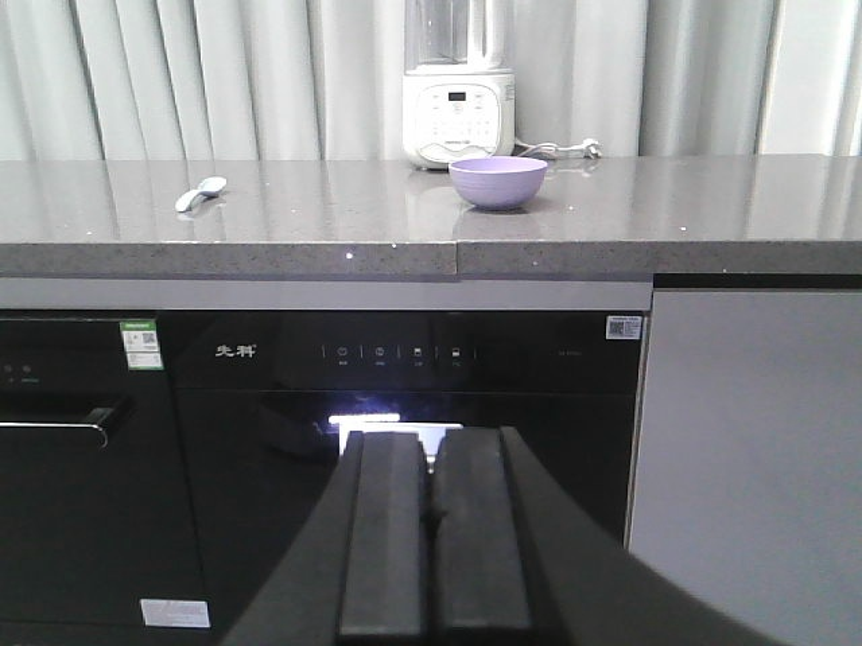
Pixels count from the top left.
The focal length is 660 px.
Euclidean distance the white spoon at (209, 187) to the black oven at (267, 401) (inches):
14
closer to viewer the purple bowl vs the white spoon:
purple bowl
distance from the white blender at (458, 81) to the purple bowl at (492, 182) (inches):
14
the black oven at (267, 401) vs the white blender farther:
white blender
